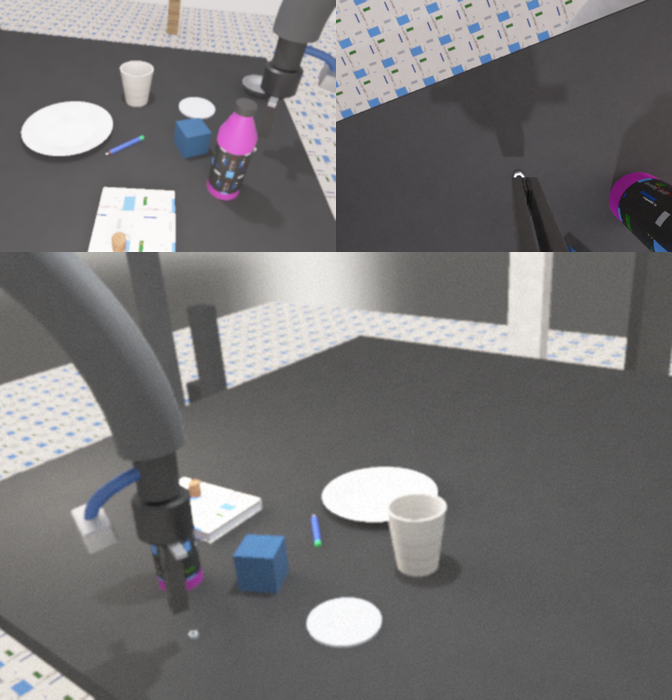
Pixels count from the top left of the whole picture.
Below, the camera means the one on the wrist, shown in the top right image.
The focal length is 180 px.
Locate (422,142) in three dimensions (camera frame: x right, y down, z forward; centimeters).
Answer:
(-8.1, 1.6, 17.6)

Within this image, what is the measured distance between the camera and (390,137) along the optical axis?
0.572ft

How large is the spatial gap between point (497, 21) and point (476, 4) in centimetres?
14.6

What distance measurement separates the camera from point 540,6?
3.327ft

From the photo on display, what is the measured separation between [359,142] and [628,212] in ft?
0.864

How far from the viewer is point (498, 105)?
0.564 feet

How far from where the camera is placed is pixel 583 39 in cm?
16.5

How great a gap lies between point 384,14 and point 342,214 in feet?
3.963

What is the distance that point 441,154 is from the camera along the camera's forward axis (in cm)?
17.8

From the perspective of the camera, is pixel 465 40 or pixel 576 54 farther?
pixel 465 40

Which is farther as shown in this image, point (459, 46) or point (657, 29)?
point (459, 46)

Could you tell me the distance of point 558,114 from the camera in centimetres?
17.4

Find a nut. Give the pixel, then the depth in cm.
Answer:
(518, 174), 17.7 cm

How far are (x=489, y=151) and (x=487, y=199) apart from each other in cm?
5.3

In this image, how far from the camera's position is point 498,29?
40.44 inches

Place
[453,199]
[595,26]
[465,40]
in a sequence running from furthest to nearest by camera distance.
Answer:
[465,40]
[453,199]
[595,26]

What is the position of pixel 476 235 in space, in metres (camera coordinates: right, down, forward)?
(-0.030, 0.118, 0.191)

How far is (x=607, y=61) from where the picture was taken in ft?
0.552
